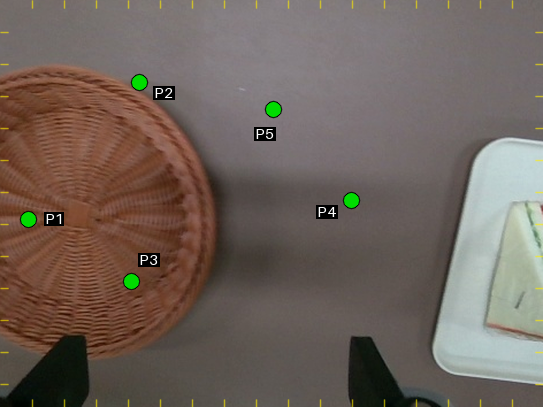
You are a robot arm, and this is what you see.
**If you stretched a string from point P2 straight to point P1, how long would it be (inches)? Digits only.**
7.4

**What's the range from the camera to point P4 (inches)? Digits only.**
18.7

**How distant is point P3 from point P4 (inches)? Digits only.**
9.9

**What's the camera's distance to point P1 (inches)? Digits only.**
18.3

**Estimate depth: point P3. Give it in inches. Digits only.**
18.9

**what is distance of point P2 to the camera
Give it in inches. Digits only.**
17.6

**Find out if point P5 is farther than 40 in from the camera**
no

